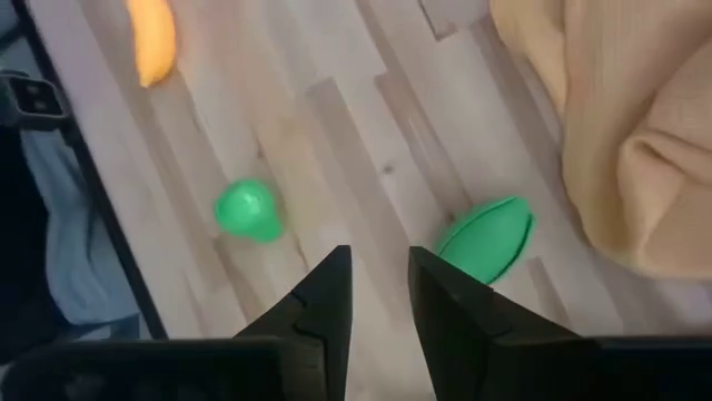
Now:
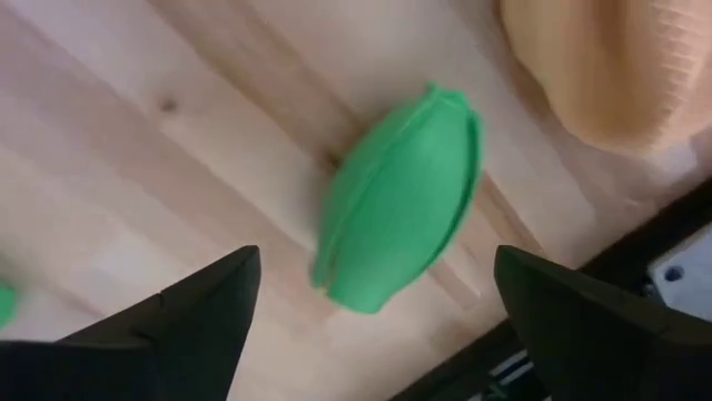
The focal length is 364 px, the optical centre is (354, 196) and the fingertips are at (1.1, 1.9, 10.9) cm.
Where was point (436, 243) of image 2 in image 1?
[491, 273]
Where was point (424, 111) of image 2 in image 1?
[503, 203]
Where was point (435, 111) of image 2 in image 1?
[508, 204]
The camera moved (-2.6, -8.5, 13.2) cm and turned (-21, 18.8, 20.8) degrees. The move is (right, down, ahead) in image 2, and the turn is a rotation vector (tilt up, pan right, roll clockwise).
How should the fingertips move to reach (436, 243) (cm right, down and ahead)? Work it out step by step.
Same point in image 1: (491, 273)
Lens distortion: small
Without the rotation = (491, 273) rotated by (21, -18.8, -20.8) degrees = (361, 109)
Parallax in y = 109 - 243 = -134 px
Pixels from centre = 109 - 196 = -87 px
Depth = (focal length * move down - pixels from centre * move ahead) / parallax = (364 * (-8.5) - (-87) * 13.2) / (-134) = (-3094 - (-1148.4)) / (-134) = -1945.6 / (-134) = 14.5 cm
Right of the camera = (x - centre x) * depth / focal length = (436 - 354) * 14.5 / 364 = 3.3 cm
Down from the camera = (y - centre y) * depth / focal length = (243 - 196) * 14.5 / 364 = 1.9 cm
From the fingertips = (right, down, depth) - fingertips = (3.3, 1.9, 14.5) - (1.1, 1.9, 10.9) = (2.2, 0.0, 3.6) cm
Between the fingers? no
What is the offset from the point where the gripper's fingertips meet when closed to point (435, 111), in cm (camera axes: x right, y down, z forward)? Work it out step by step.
Same point in image 1: (508, 204)
Lens distortion: small
Without the rotation = (508, 204) rotated by (21, -18.8, -20.8) degrees = (357, 36)
Parallax in x = 357 - 435 = -78 px
Pixels from centre = 357 - 354 = 3 px
Depth = (focal length * move right - pixels from centre * move ahead) / parallax = (364 * (-2.6) - 3 * 13.2) / (-78) = (-946.4 - 39.6) / (-78) = -986 / (-78) = 12.6 cm
Right of the camera = (x - centre x) * depth / focal length = (435 - 354) * 12.6 / 364 = 2.8 cm
Down from the camera = (y - centre y) * depth / focal length = (111 - 196) * 12.6 / 364 = -2.9 cm
From the fingertips = (right, down, depth) - fingertips = (2.8, -2.9, 12.6) - (1.1, 1.9, 10.9) = (1.7, -4.8, 1.7) cm
Between the fingers? no
